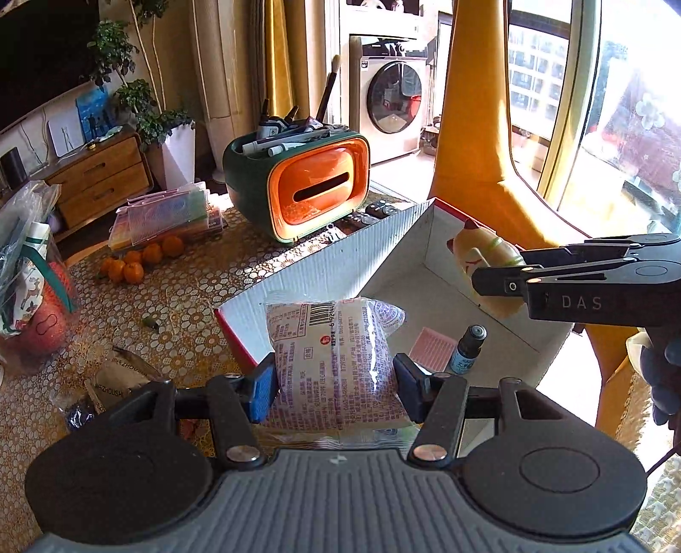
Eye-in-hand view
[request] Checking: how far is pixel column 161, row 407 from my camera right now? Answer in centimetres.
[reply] Approximately 7.5 cm
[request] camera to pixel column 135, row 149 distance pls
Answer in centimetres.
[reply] Approximately 124.3 cm
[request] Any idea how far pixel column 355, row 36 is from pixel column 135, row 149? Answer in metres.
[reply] Approximately 1.258 m
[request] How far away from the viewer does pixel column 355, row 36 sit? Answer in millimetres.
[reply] Approximately 1299 mm
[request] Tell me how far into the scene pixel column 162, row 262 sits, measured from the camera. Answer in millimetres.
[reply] Approximately 464 mm
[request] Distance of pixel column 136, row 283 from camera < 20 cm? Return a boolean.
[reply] False
